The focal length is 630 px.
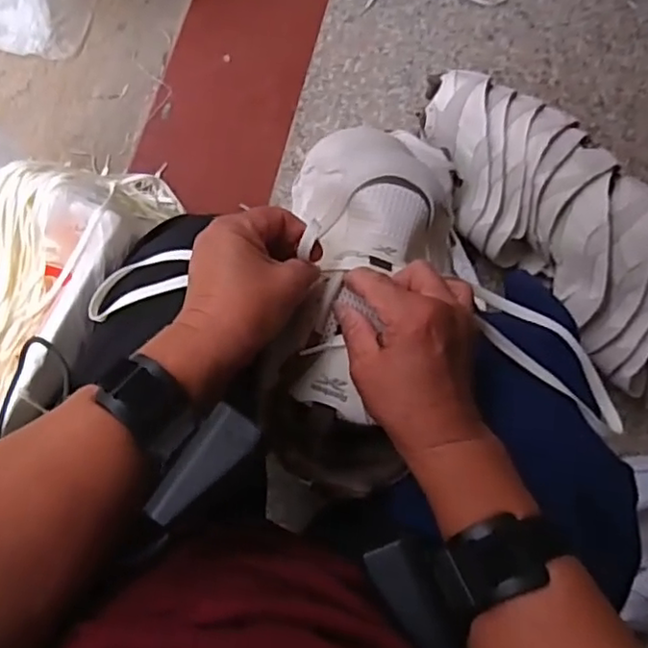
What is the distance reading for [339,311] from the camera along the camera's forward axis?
41.7cm

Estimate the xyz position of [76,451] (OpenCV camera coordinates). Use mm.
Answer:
(-123, 62, 299)

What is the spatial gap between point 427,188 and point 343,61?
2.088 ft

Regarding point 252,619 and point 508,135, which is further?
point 508,135

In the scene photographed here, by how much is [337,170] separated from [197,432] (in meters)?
0.220

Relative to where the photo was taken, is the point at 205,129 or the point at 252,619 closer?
the point at 252,619

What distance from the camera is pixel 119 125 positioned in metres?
0.919

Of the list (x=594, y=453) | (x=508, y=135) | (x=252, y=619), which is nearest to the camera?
(x=252, y=619)

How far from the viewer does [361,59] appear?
1.012m

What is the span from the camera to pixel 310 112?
3.180 ft

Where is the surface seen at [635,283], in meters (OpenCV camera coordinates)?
(0.373, -0.056, 0.869)

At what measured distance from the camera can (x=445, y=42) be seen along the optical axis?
1.051 meters

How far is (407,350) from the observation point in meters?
0.370

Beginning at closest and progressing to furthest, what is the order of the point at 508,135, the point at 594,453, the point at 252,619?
the point at 252,619, the point at 594,453, the point at 508,135

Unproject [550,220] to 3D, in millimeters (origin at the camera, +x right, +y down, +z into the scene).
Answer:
(278, -137, 871)

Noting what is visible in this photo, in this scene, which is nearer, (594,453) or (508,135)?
(594,453)

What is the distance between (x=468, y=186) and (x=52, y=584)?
750 millimetres

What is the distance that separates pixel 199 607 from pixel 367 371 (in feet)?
0.514

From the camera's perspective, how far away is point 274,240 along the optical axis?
399mm

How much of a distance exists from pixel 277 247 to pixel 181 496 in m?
0.167

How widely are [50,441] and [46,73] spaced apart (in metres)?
0.852

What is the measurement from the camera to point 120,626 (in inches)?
11.44

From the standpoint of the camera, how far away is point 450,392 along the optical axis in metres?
0.373
